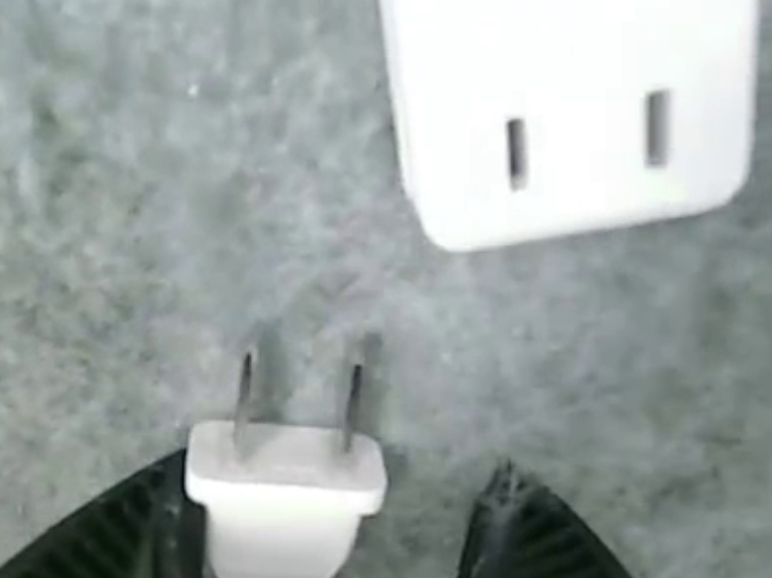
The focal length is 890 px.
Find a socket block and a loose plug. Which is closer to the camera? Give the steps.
Socket block: at (573, 42), depth ≈ 7.6 cm
Loose plug: at (286, 478), depth ≈ 10.7 cm
Comparison: 7.6 < 10.7
Closer: socket block
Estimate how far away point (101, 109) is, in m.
0.099
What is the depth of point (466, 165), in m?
0.081
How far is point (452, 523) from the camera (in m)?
0.123
